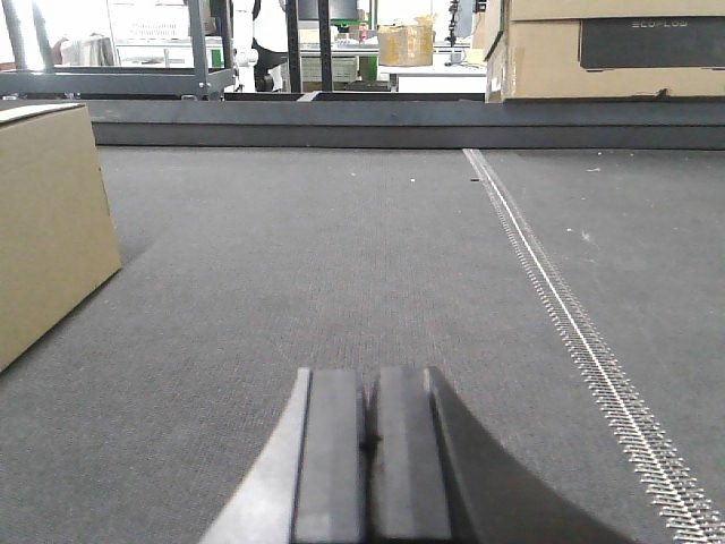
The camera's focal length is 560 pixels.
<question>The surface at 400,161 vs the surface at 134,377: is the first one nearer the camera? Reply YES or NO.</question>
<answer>NO.</answer>
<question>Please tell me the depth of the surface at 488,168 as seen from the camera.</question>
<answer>Approx. 0.86m.</answer>
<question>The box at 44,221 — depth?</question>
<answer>Approx. 0.42m.</answer>
